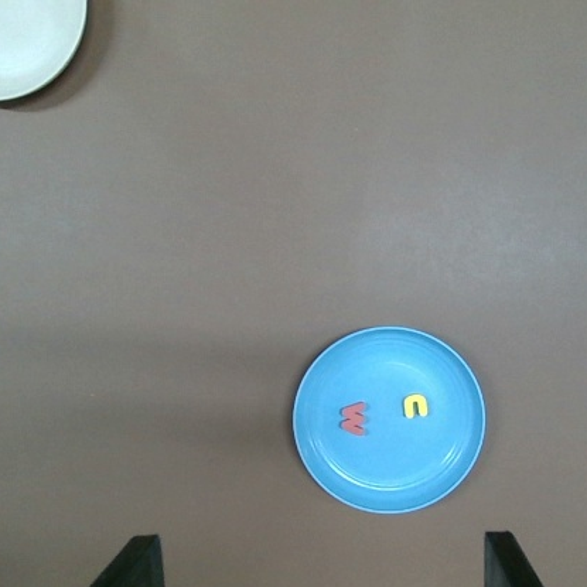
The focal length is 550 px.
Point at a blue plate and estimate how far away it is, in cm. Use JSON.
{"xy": [388, 420], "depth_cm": 58.2}
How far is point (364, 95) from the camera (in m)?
0.551
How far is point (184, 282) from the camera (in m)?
0.574
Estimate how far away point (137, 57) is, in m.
0.550
